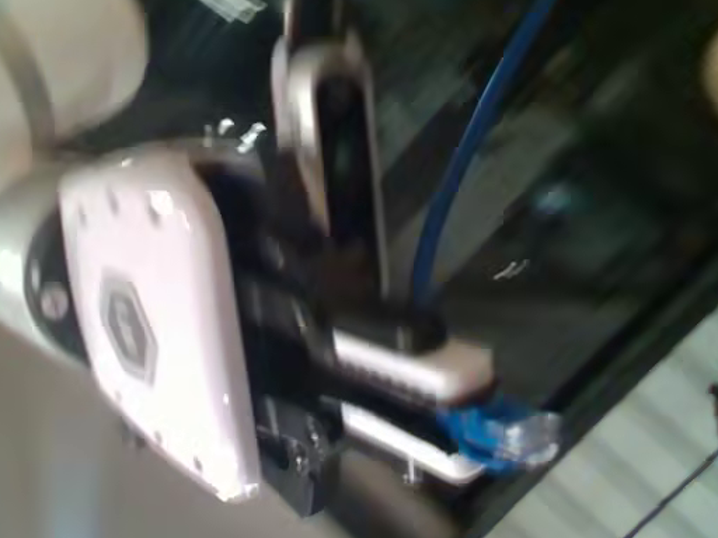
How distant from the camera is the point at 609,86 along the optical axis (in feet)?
7.731

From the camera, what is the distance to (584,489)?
1.969 metres

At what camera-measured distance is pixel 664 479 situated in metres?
1.863

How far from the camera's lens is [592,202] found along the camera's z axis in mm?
2444

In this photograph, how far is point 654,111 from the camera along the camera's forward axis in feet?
7.830

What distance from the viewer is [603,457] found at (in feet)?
6.426

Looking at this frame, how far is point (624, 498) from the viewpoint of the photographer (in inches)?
75.30

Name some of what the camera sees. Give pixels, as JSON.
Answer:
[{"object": "blue cable", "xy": [506, 79]}]

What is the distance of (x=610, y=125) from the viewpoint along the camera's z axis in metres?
2.404
